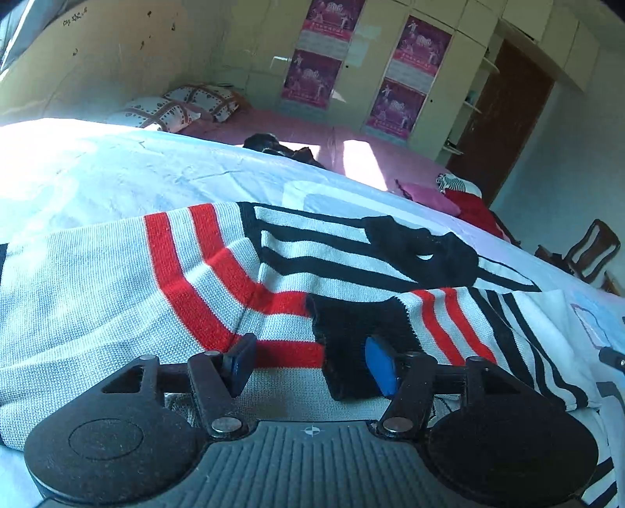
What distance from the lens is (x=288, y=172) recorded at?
0.339m

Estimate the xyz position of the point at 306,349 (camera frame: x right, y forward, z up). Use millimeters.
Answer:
(-4, 164, -45)

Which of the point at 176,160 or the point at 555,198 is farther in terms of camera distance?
the point at 555,198

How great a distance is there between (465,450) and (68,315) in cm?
19.2

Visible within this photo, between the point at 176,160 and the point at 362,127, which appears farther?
the point at 362,127

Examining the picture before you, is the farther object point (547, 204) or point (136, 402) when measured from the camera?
point (547, 204)

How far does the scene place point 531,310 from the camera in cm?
25.6

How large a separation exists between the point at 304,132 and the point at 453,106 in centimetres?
151.2

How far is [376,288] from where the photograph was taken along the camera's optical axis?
0.227 m

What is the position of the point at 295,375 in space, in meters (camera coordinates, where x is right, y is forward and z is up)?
(-0.010, 0.150, -0.056)

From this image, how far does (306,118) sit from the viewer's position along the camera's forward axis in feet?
7.327

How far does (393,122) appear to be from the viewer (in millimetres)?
2222

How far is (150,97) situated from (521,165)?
367.4cm

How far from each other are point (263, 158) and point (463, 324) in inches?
11.76

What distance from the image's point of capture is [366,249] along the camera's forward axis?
0.864 feet

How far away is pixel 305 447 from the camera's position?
55 mm

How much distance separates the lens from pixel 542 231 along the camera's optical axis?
7.605ft
